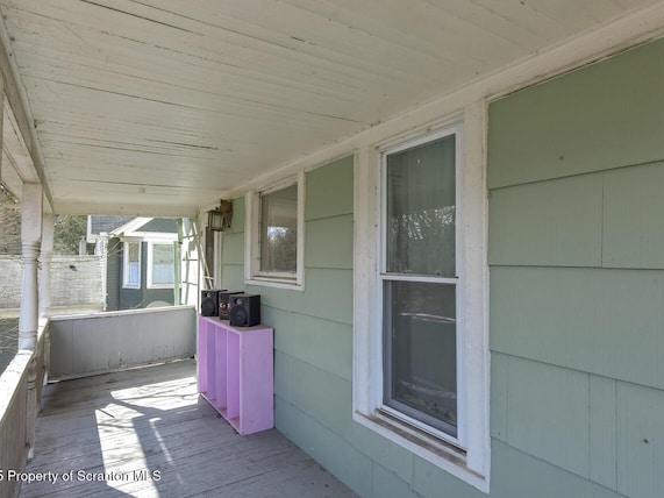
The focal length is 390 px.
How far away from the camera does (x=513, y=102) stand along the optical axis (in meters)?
1.60

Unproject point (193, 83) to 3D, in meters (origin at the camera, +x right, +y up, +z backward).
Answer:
(-0.61, 0.73, -1.73)

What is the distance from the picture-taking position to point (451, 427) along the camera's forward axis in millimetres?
1930

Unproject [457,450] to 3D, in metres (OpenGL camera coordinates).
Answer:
(0.59, -0.95, -1.85)

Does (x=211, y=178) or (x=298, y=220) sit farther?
(x=211, y=178)

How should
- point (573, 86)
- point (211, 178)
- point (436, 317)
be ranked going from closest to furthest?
point (573, 86) < point (436, 317) < point (211, 178)

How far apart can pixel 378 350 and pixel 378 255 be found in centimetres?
57

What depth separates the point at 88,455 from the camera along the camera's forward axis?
312 centimetres

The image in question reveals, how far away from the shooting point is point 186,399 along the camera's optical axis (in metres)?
4.39

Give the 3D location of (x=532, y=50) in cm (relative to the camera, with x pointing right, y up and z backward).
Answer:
(75, 74, -147)

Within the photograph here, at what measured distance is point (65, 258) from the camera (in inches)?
334

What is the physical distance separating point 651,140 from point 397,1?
891 mm

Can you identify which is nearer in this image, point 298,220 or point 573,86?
point 573,86

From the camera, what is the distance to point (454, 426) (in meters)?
1.92

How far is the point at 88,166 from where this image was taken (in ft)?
10.8

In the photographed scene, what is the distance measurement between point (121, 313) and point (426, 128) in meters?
5.34

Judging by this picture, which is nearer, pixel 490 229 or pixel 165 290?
pixel 490 229

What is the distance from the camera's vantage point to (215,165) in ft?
10.8

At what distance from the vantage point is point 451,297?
1929 mm

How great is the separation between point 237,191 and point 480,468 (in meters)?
3.50

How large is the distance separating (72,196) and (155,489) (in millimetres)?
3642

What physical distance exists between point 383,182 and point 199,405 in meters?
3.25

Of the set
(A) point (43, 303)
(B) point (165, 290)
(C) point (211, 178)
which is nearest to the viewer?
(C) point (211, 178)
